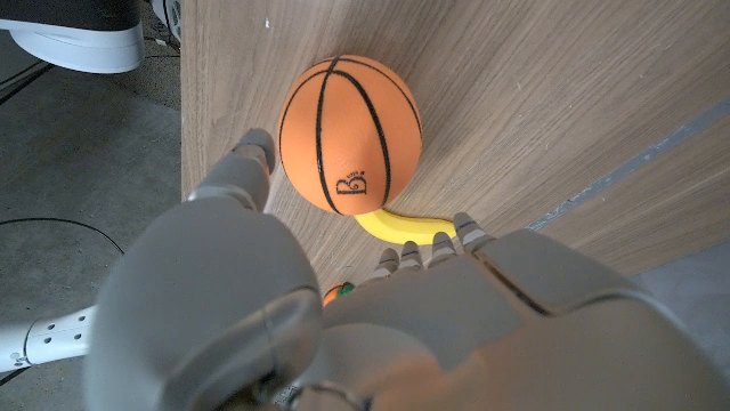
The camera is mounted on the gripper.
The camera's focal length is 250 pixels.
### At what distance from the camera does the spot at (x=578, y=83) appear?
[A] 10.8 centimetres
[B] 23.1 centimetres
B

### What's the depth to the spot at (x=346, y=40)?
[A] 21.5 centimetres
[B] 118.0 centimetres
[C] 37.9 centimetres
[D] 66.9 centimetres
A

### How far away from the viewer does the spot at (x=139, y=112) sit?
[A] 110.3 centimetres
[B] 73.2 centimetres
A

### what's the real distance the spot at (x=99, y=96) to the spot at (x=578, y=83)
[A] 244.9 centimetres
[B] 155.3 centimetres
B

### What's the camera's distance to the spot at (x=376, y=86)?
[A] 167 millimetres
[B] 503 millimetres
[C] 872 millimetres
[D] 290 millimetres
A

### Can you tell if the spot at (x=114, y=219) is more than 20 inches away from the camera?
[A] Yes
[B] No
A

